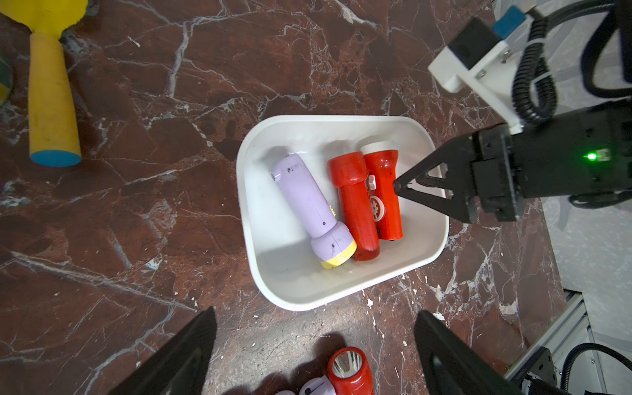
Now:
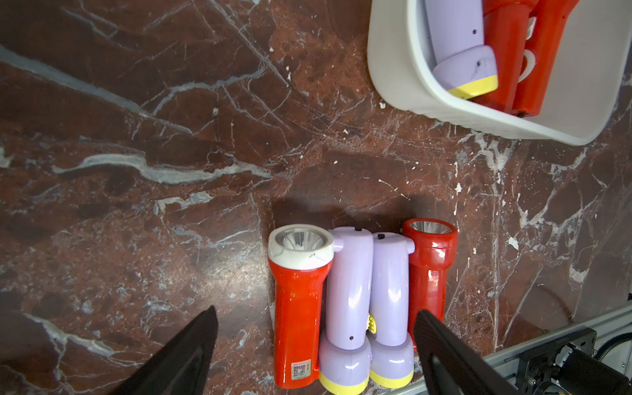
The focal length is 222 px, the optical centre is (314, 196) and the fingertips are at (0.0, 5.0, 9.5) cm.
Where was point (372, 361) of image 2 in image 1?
out of view
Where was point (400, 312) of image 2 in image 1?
out of view
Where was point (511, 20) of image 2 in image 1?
[353, 195]
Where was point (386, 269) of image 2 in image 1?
out of view
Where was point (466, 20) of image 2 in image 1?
[315, 217]
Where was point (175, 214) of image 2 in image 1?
out of view
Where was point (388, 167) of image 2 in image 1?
[301, 322]
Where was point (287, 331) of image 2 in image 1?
out of view
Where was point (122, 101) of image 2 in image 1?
out of view
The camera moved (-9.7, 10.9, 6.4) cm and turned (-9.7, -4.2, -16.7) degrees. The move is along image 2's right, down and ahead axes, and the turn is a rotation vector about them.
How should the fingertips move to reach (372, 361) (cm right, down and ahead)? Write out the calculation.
Match in image 1: out of view, so can't triangulate
Depth: about 19.5 cm
Right of the camera: about 5.1 cm
Down from the camera: about 13.6 cm
Offset = (right, down, depth) - fingertips = (5.1, 13.6, 19.5) - (0.0, 5.0, 9.5) = (5.1, 8.6, 10.0) cm
Between the fingers? no
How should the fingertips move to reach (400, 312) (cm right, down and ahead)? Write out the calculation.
Match in image 1: out of view, so can't triangulate
Depth: about 19.1 cm
Right of the camera: about 7.4 cm
Down from the camera: about 9.4 cm
Offset = (right, down, depth) - fingertips = (7.4, 9.4, 19.1) - (0.0, 5.0, 9.5) = (7.4, 4.4, 9.6) cm
Between the fingers? no
